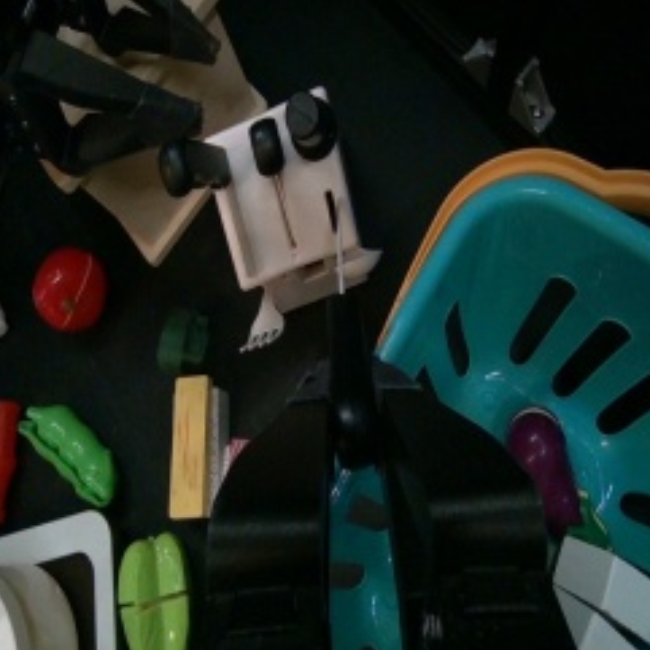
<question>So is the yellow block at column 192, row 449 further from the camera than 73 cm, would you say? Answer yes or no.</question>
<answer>No.</answer>
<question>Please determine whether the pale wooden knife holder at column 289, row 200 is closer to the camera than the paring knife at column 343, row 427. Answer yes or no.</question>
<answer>No.</answer>
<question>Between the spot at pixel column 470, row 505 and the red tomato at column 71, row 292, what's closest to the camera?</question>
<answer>the spot at pixel column 470, row 505</answer>
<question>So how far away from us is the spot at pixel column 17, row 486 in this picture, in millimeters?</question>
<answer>346 mm.</answer>
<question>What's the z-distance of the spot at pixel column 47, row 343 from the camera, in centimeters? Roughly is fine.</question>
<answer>About 37 cm from the camera.</answer>
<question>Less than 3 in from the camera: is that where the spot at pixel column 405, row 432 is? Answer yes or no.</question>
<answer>No.</answer>
